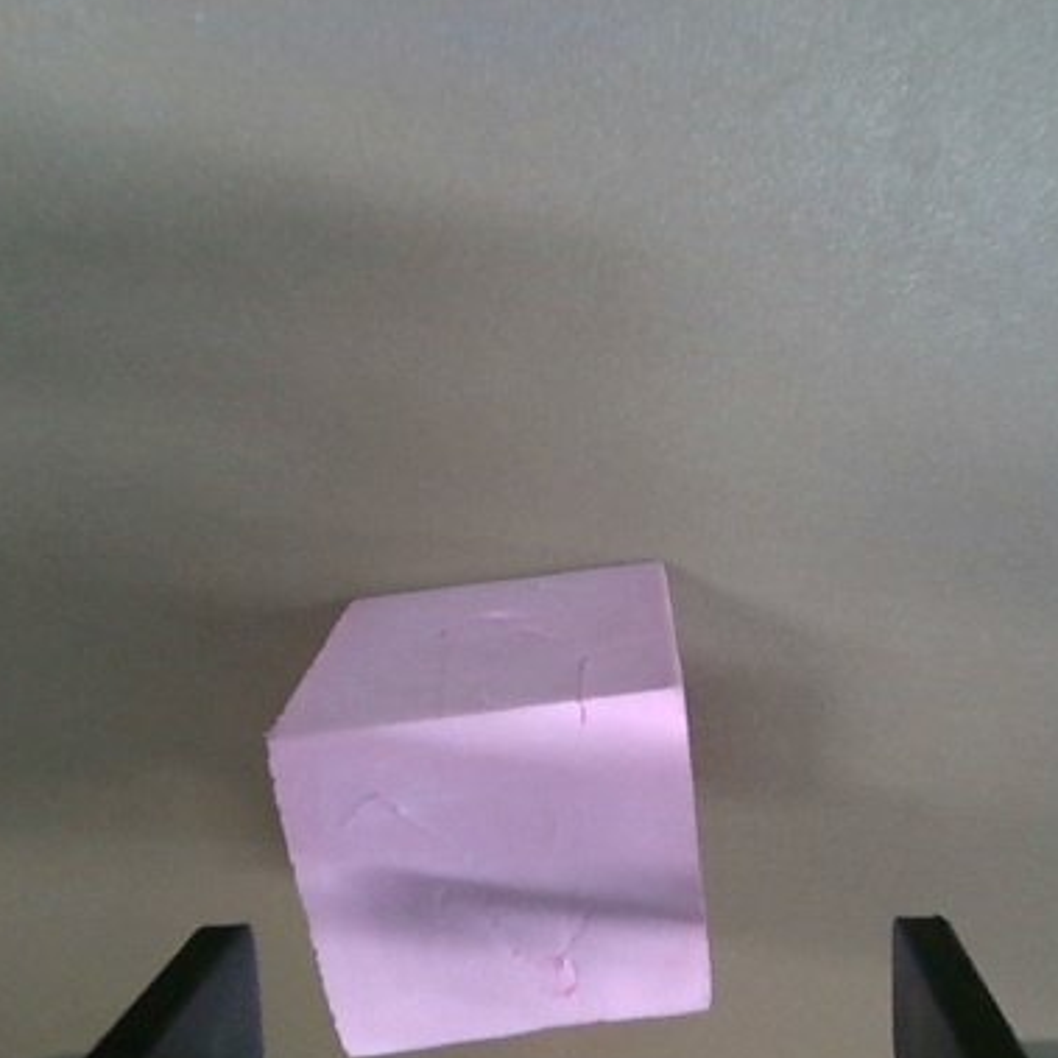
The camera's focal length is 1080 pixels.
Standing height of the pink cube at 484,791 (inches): 2.4
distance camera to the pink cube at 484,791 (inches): 6.5
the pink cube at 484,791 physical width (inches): 2.4
